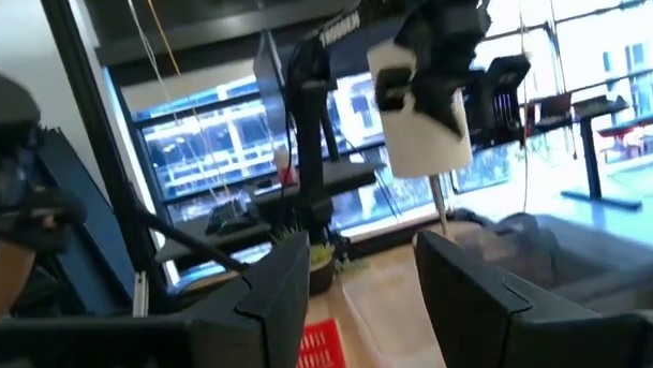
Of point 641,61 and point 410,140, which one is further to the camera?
point 641,61

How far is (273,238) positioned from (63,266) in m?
1.72

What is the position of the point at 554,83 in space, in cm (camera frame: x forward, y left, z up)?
(338.6, -225.7, 99.6)

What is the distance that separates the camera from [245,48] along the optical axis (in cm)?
306.4

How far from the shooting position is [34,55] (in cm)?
246.0

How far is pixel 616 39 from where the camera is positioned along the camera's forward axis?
10.975 ft

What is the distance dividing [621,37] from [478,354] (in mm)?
4592

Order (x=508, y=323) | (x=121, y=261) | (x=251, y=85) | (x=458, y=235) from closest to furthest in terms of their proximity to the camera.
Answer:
1. (x=508, y=323)
2. (x=458, y=235)
3. (x=121, y=261)
4. (x=251, y=85)

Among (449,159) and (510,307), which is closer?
(510,307)

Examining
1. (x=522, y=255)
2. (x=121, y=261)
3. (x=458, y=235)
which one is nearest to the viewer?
(x=522, y=255)

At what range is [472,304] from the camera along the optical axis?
0.07 meters

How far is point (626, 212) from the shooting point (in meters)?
2.52

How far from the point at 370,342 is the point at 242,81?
9.958 ft

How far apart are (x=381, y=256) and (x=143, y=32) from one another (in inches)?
119.02

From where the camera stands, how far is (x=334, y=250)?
0.70 metres

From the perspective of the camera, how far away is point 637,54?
3.38 metres

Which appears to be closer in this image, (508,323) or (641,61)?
(508,323)

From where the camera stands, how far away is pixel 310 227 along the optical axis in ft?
2.49

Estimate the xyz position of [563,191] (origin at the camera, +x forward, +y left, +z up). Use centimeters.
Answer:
(339.2, -234.9, -7.4)

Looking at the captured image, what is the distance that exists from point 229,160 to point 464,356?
3.28m

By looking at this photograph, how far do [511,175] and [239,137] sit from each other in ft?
9.25

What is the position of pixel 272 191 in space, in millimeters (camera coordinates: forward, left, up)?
(1106, 168, -24)

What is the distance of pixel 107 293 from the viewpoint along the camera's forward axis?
2190 mm
